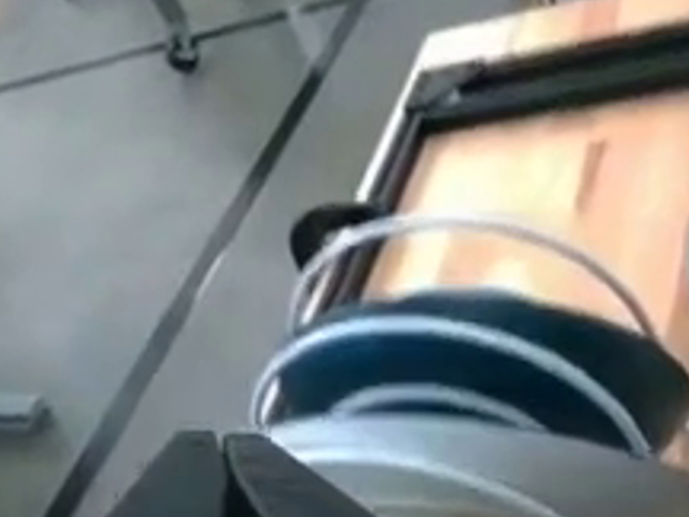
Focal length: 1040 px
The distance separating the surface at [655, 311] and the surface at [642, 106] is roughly 22 cm.
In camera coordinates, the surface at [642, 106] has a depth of 84 cm.
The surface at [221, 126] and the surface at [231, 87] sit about 21 cm from each other.
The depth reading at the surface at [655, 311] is 67 cm.
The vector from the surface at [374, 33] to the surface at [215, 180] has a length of 70 cm.
